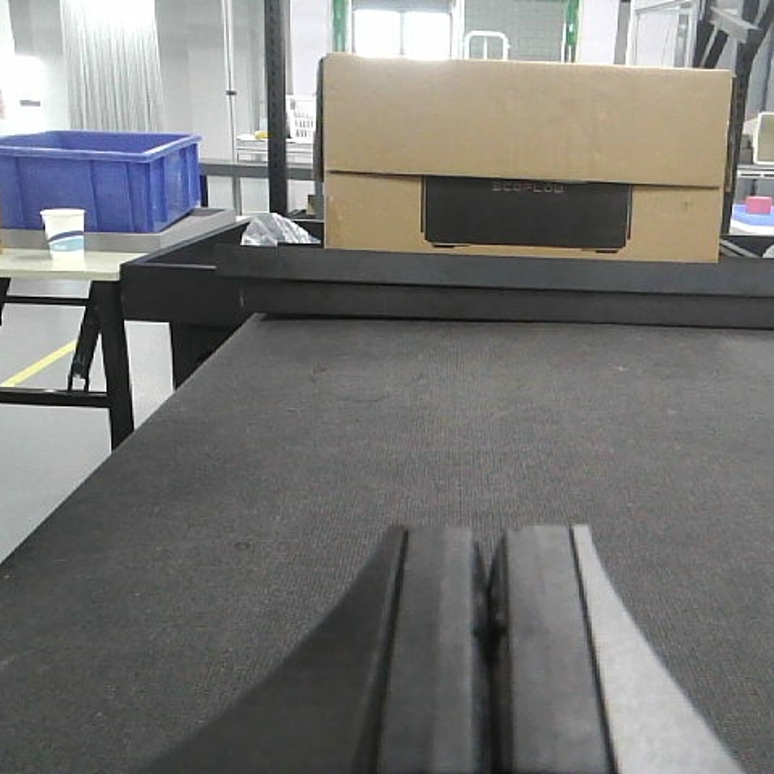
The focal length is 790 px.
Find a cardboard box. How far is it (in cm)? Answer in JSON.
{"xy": [468, 157], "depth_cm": 86.3}
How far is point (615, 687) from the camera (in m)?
0.079
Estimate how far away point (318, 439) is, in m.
0.577
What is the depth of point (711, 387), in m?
0.718
